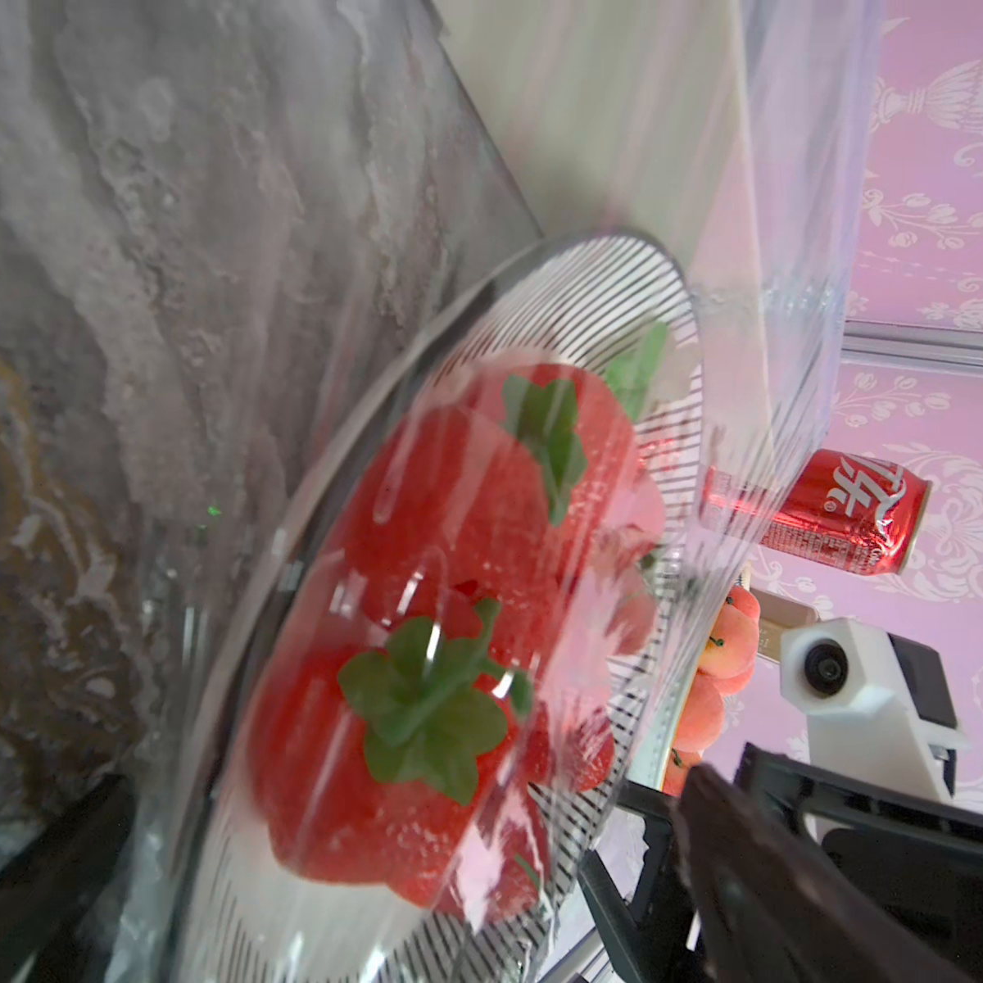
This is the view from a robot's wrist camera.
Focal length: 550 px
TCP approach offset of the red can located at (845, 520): 8.4 inches
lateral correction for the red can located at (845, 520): right
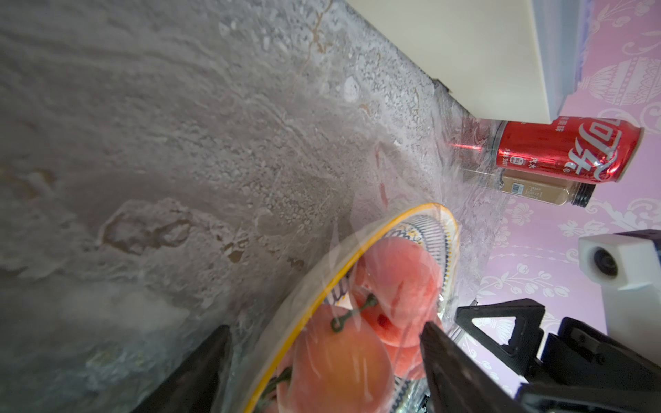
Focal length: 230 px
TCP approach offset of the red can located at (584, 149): 6.9 inches
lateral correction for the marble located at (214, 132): left
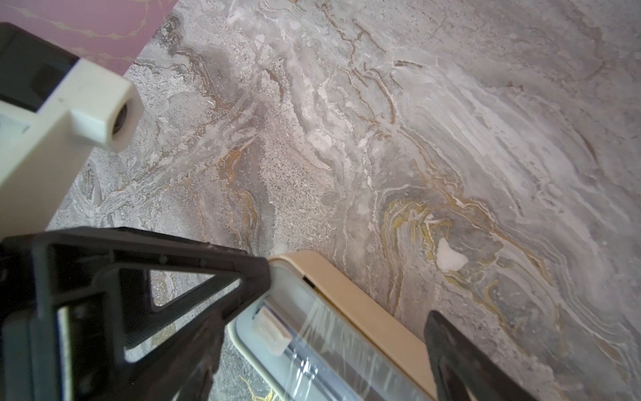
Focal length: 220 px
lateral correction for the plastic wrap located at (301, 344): left
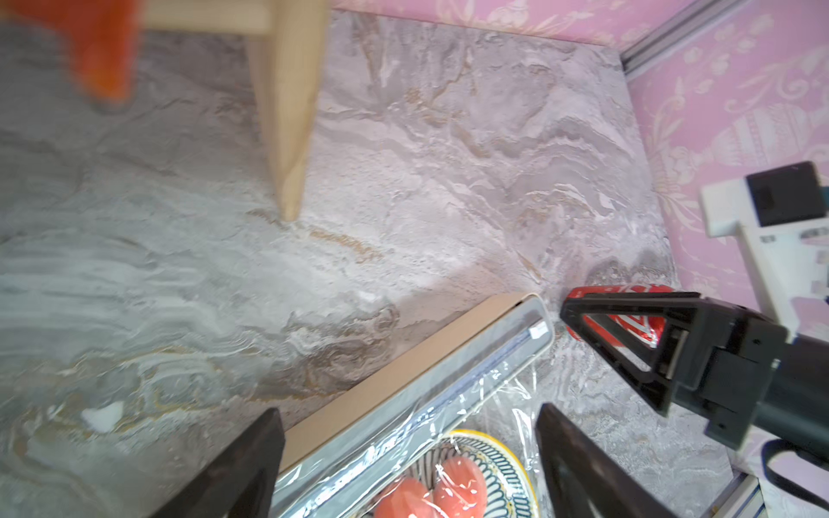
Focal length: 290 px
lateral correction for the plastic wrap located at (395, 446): left
